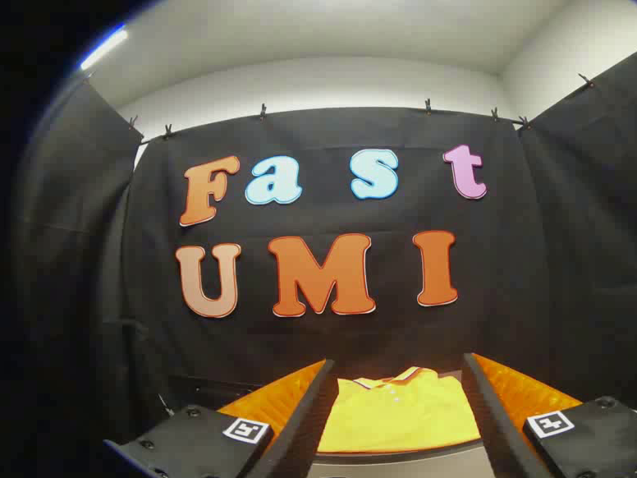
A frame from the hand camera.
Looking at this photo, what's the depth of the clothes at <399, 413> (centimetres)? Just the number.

37.5

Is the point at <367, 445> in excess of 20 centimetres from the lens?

Yes.

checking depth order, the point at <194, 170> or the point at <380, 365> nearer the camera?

point at <380, 365>

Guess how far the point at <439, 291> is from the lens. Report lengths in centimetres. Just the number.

90.9

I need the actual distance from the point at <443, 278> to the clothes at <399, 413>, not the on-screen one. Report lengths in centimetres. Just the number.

67.1

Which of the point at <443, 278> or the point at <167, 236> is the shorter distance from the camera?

point at <443, 278>

